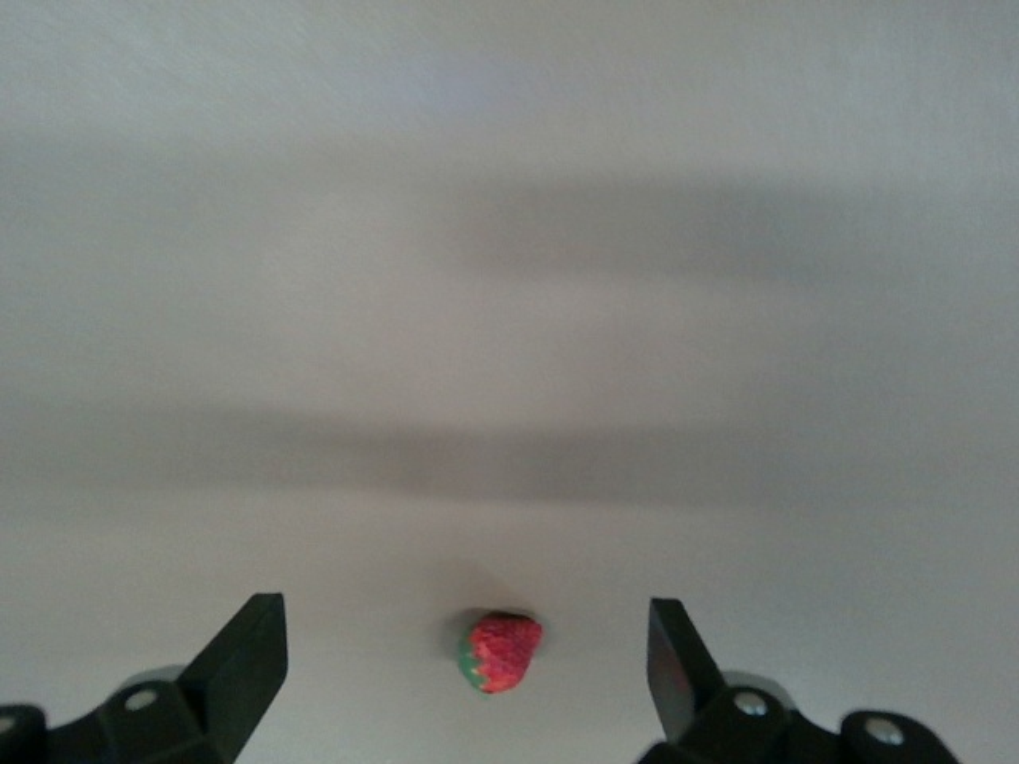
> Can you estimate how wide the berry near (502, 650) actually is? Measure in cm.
3.2
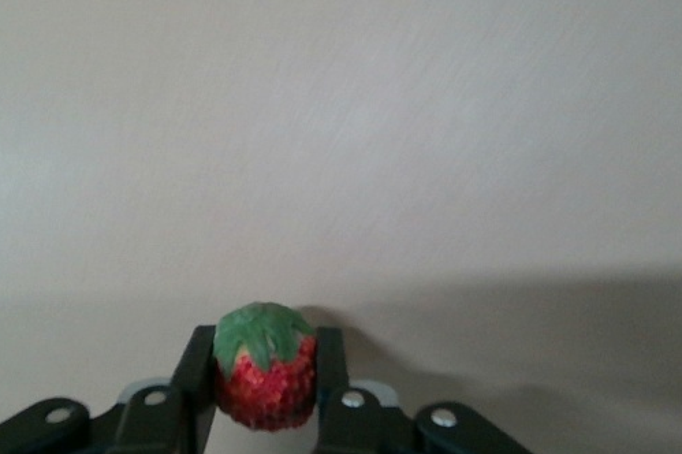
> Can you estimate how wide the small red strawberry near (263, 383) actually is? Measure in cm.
2.6
